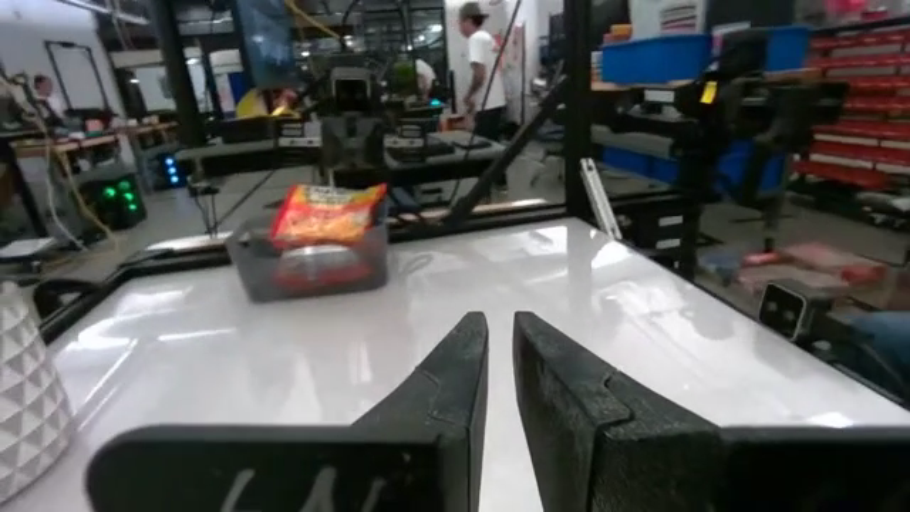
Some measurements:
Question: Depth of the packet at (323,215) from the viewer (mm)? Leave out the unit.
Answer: 614

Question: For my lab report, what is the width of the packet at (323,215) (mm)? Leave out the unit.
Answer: 132

